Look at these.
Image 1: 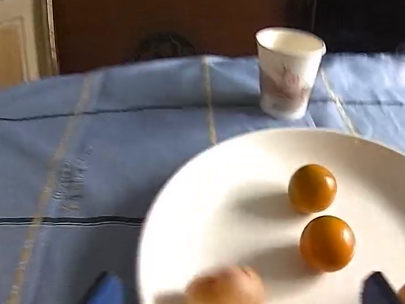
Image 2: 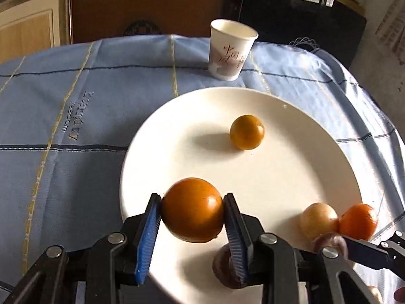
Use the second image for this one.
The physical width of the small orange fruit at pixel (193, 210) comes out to 34 millimetres.
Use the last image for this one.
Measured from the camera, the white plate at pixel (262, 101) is 254 millimetres away.
